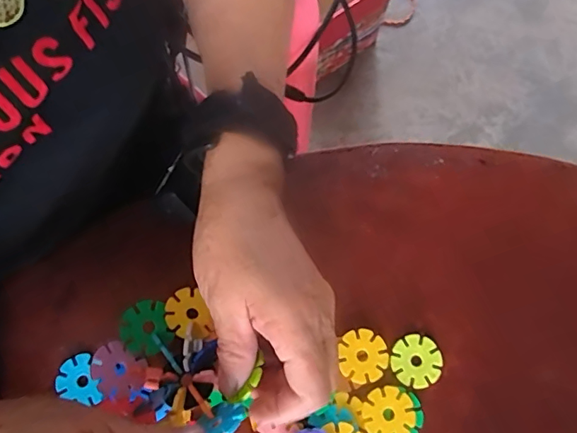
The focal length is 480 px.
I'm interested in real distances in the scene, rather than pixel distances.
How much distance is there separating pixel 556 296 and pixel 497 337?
49 mm

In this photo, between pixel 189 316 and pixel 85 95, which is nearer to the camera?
pixel 85 95

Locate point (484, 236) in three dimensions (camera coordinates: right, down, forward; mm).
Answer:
(132, 14, 324)

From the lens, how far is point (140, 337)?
274 mm

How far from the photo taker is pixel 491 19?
99.8cm

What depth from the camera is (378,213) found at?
32.7 centimetres

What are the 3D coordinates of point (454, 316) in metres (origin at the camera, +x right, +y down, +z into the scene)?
(0.106, 0.064, 0.307)

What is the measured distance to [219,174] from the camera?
0.240m

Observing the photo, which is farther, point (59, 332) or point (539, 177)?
point (539, 177)

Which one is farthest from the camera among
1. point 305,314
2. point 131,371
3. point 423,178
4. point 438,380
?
point 423,178

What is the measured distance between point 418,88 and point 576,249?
2.308 ft

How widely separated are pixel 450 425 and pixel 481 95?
814 mm

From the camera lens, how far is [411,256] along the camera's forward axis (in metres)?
0.320

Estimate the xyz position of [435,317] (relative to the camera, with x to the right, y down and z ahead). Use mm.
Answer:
(94, 65, 307)

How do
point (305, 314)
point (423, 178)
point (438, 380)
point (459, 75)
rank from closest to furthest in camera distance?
point (305, 314) < point (438, 380) < point (423, 178) < point (459, 75)

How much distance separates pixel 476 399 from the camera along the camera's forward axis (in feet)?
0.973

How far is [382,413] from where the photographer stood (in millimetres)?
287

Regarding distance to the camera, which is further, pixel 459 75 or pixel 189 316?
pixel 459 75

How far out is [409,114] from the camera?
94.4 centimetres

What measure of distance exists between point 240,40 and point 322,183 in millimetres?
112

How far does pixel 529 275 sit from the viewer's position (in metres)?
0.318

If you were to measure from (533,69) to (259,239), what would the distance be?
0.943 meters

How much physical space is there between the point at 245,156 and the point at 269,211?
0.031 m
